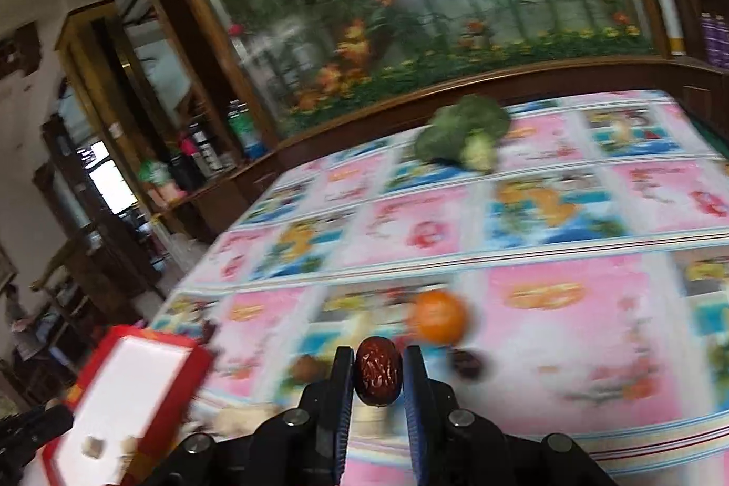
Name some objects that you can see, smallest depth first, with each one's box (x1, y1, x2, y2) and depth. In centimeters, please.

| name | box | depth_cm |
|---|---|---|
| dark brown dried fruit | [354, 336, 403, 406] | 11.3 |
| dark brown dried fruit | [449, 349, 485, 381] | 16.5 |
| orange fruit | [409, 289, 468, 346] | 18.5 |
| dark brown dried fruit | [290, 354, 327, 384] | 20.5 |
| beige ginger piece | [212, 404, 279, 438] | 21.0 |
| black bottle | [167, 151, 207, 194] | 150.2 |
| black bottle | [188, 120, 226, 173] | 157.4 |

